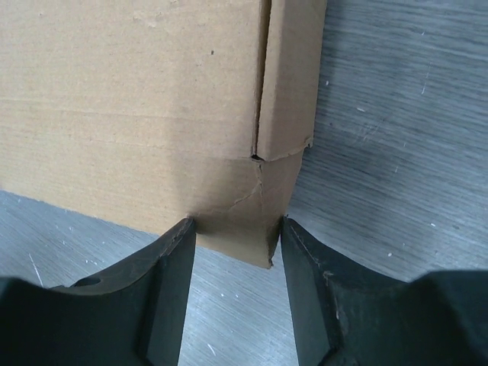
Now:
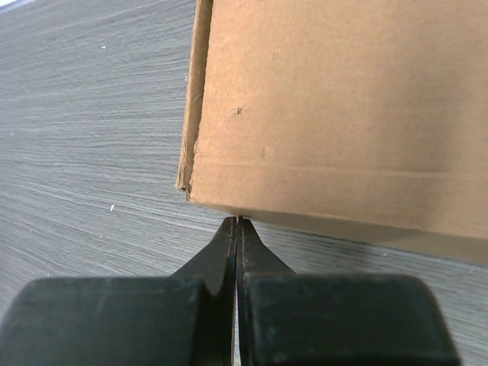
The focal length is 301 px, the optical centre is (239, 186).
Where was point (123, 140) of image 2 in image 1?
out of view
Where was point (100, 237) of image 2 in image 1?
out of view
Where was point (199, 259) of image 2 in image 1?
on the gripper
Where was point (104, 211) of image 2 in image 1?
out of view
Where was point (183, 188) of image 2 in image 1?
out of view
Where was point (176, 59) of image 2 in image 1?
out of view
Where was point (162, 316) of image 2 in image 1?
on the gripper
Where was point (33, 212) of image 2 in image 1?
out of view
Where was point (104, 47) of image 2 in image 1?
out of view
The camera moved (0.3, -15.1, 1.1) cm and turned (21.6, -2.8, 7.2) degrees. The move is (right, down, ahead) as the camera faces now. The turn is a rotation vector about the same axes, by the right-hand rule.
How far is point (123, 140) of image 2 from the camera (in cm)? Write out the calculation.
In image 1: out of view, so can't triangulate
Depth ≈ 24.3 cm
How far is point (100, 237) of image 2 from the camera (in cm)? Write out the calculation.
In image 1: out of view, so can't triangulate
Depth ≈ 24.9 cm
